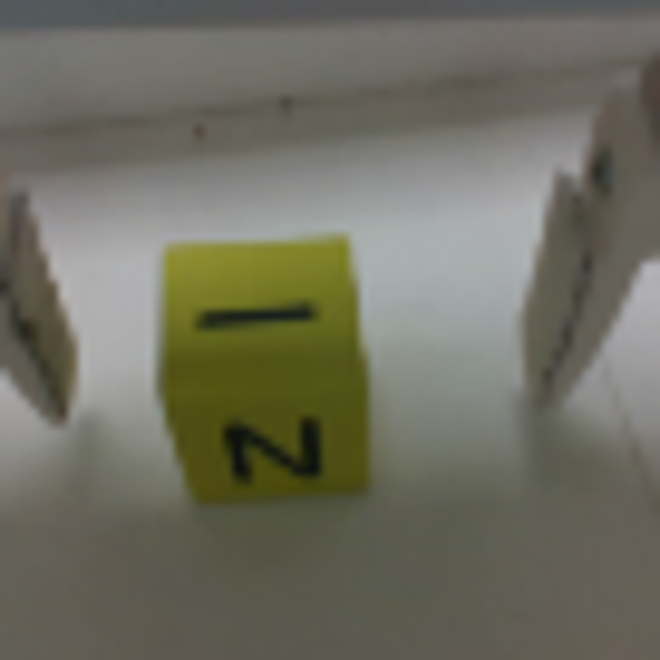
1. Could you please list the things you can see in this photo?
Yellow block, two gripper fingers, pale surface
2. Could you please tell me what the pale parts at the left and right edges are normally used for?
They are normally used for grasping and holding objects.
3. What depth does the camera see the spot at pixel (616, 237) at (meters)? Roughly is fine.
0.15 m
4. The spot at pixel (218, 606) and the spot at pixel (363, 169): which of them is farther from the lens?
the spot at pixel (363, 169)
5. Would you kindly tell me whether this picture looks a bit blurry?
Yes, the picture looks rather blurry.
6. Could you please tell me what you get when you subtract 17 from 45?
Subtracting 17 from 45 gives 28.
7. How far does the spot at pixel (101, 655) lie from the point of view of this shot (meters)? Roughly is fine.
0.16 m
8. Could you estimate how far the yellow block at (266, 363) is from the camera (meters)? Roughly is fine.
0.15 m
